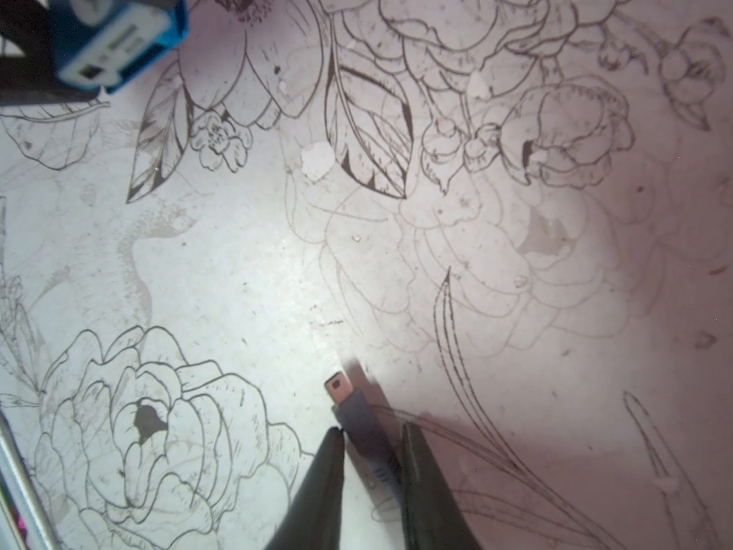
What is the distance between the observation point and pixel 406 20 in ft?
0.30

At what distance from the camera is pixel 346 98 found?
97 millimetres

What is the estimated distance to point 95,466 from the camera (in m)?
0.13

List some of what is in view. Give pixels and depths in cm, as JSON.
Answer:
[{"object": "small USB plug", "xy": [343, 395], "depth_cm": 10.0}]

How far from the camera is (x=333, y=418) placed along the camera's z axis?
0.339 feet

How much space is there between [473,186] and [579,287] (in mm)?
39

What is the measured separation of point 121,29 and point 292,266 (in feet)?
0.22

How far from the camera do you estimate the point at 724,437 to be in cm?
7.8

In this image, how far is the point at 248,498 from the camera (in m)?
0.11

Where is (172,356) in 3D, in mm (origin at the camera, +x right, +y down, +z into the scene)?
(-73, 28, 118)

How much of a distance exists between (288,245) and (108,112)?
0.293 ft

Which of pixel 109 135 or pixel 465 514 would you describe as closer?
pixel 465 514

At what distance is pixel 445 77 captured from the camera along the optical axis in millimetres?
89

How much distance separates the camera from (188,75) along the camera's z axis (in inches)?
4.33

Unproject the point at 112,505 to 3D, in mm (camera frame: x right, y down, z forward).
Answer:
(-103, 88, 129)

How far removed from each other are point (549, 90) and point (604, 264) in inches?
1.83

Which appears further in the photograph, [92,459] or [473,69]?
[92,459]

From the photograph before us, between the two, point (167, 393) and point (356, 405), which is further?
point (167, 393)
